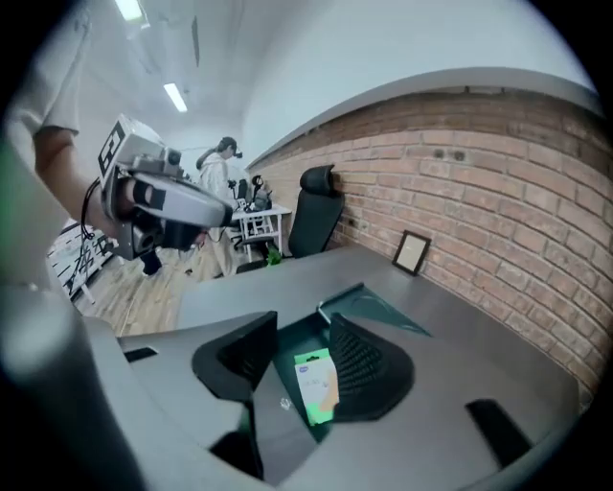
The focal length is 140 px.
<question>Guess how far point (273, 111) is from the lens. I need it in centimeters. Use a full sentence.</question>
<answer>In this image, the depth of point (273, 111) is roughly 116.0 cm.</answer>
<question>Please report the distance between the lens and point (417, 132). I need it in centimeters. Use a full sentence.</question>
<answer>Point (417, 132) lies at roughly 38.5 cm from the camera.</answer>
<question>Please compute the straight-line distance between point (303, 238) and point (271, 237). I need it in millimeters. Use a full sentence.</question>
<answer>From point (303, 238) to point (271, 237) it is 326 mm.</answer>
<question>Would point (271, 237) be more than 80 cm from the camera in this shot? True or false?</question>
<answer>True.</answer>
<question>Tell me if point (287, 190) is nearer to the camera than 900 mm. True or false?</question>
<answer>False.</answer>
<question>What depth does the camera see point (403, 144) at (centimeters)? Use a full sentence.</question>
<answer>In camera coordinates, point (403, 144) has a depth of 44.8 cm.</answer>
